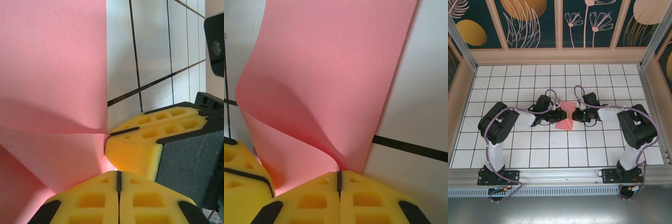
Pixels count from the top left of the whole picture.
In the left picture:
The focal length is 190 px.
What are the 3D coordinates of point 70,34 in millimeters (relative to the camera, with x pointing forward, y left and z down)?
(105, 23, -44)

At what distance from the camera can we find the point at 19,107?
0.270ft

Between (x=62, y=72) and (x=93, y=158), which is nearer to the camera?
(x=62, y=72)

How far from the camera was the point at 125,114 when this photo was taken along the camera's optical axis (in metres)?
0.16

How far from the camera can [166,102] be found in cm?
23.9

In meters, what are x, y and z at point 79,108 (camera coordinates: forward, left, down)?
(0.112, 0.020, -0.002)

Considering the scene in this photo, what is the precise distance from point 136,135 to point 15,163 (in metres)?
0.07

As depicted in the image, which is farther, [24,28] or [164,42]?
[164,42]

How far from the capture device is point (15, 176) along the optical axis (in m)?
0.08

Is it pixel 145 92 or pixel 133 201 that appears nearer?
pixel 133 201

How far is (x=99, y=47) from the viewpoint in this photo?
125 millimetres

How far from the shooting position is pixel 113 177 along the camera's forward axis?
0.270 ft

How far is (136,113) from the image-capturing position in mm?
173

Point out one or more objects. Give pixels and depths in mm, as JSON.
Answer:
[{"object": "sheet", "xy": [38, 70], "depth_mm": 89}]

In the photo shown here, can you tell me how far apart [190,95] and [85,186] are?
0.33 meters

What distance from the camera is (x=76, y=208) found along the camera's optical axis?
0.199ft

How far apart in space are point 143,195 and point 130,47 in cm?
12.5

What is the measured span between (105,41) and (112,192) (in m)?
0.10
